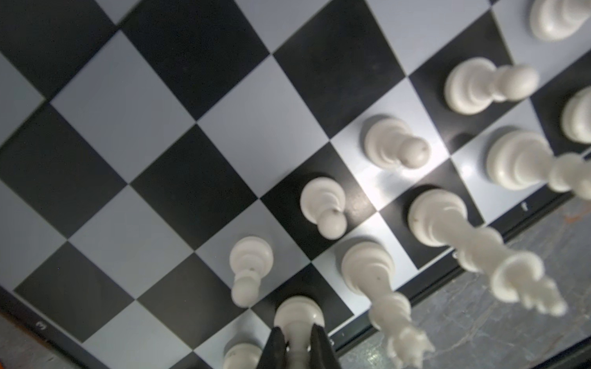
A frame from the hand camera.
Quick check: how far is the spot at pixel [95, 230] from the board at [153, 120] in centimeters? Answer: Roughly 4.4 cm.
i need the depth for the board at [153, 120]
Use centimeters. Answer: It's roughly 8.5 cm from the lens.
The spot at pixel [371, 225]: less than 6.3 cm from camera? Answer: no
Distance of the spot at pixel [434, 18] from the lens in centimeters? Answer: Looks like 8.2 cm.
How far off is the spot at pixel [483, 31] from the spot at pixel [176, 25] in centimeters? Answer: Roughly 9.5 cm.
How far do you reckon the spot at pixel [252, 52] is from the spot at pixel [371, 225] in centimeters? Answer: roughly 6.9 cm
